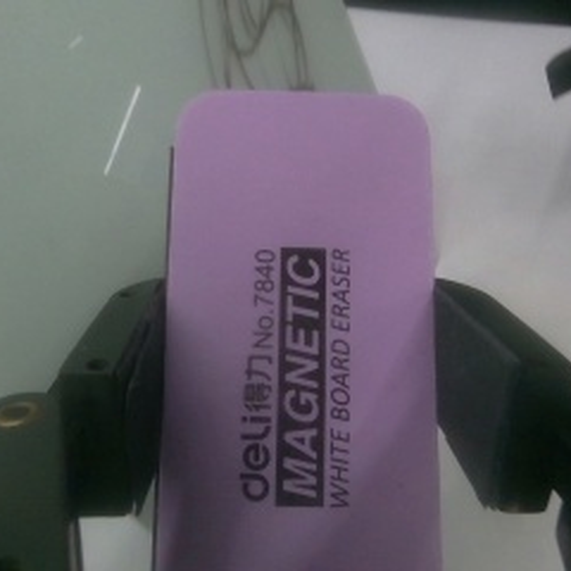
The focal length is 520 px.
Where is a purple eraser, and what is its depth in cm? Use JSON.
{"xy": [298, 484], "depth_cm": 7.8}
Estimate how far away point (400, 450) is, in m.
0.081
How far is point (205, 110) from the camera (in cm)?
8.9
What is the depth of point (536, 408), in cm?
6.6
